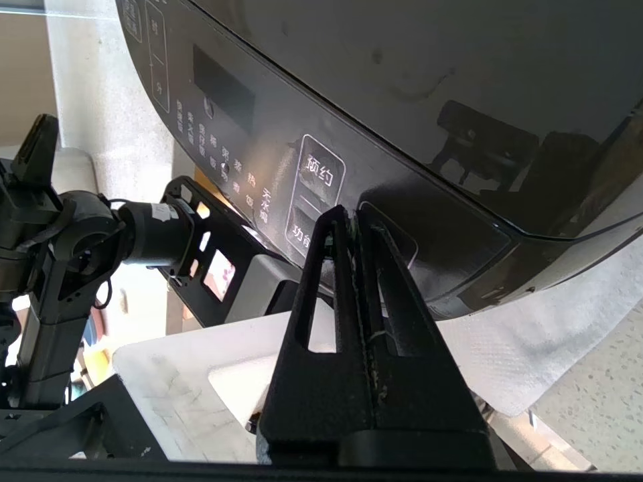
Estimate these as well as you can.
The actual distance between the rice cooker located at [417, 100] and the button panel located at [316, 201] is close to 2 inches.
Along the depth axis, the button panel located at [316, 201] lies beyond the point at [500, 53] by 2 inches.
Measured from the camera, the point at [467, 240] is 4 inches away.
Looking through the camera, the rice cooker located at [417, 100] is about 4 inches away.
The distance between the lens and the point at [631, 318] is 10 inches.
